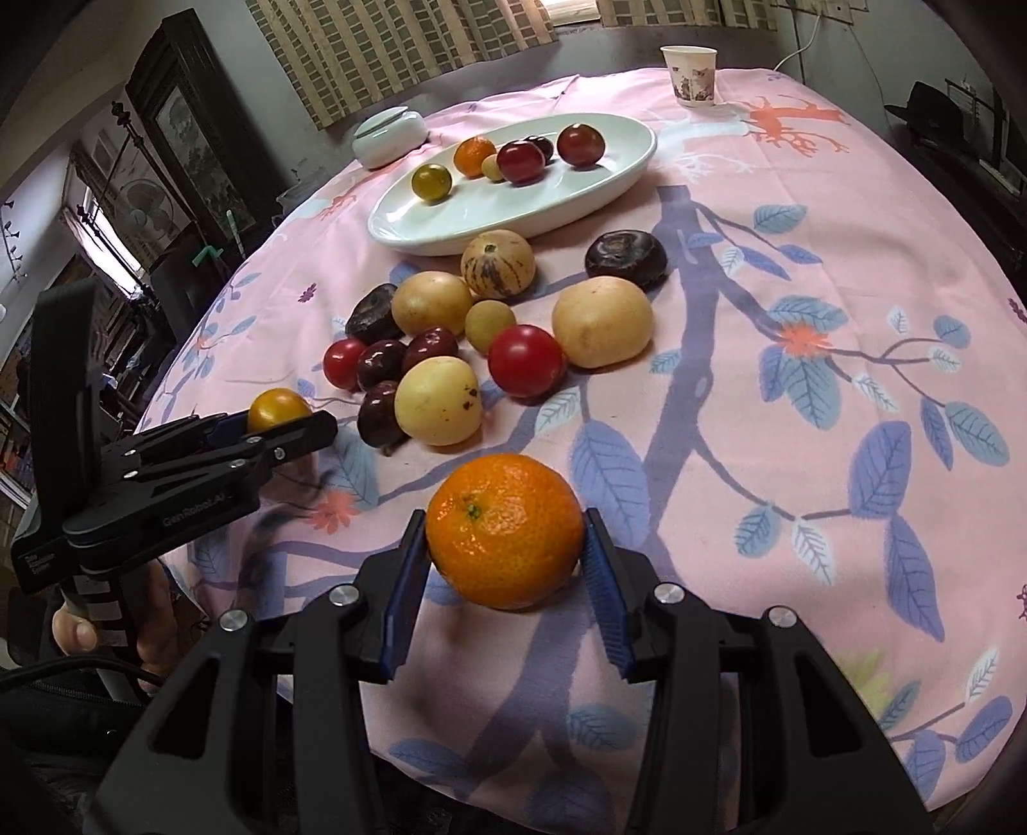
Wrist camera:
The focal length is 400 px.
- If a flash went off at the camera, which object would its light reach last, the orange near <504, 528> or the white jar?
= the white jar
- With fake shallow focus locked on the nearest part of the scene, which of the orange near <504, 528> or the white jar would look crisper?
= the orange
